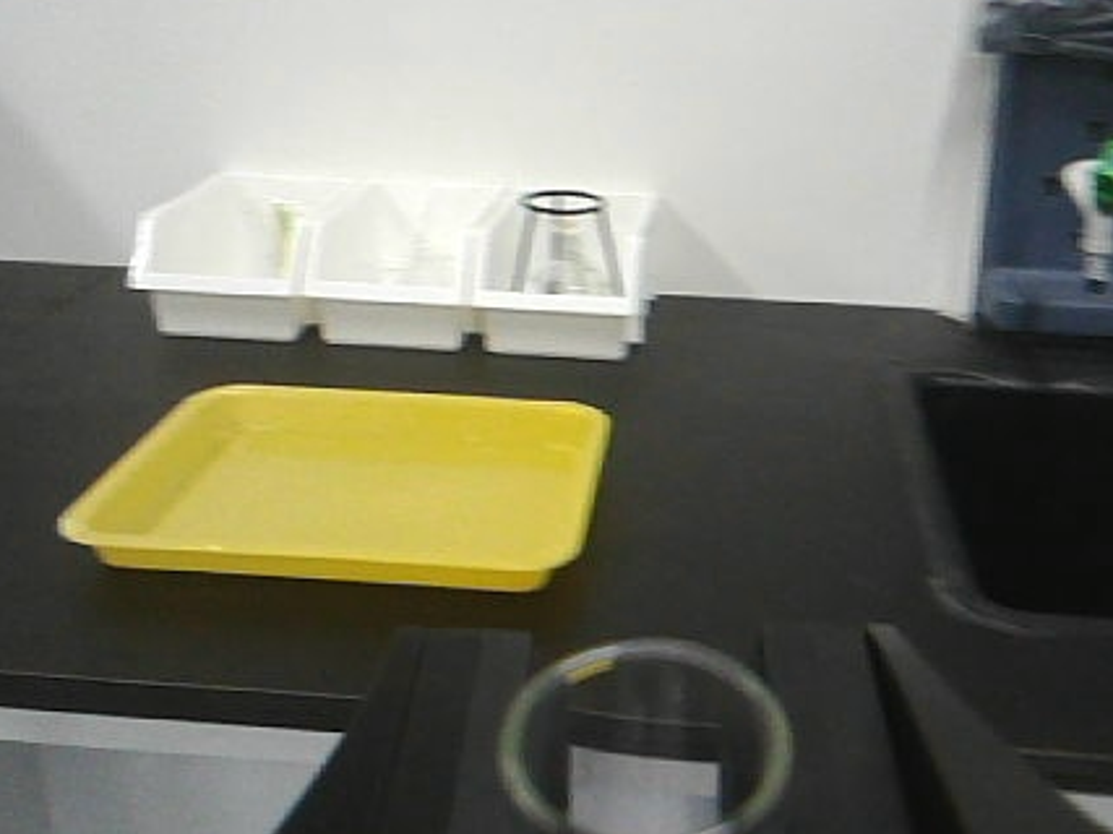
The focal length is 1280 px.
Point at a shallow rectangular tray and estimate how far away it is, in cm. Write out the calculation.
Position in the image: (457, 491)
Endpoints: (108, 469), (592, 499)
Size in the image = √((592 - 108)² + (499 - 469)²) = 485 px
Real size ≈ 34.0 cm
Depth = focal length · real size / size in the image = 1280 · 34.0 / 485 = 89.7 cm
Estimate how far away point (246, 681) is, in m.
0.725
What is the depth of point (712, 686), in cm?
11.0
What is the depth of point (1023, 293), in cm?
126.5
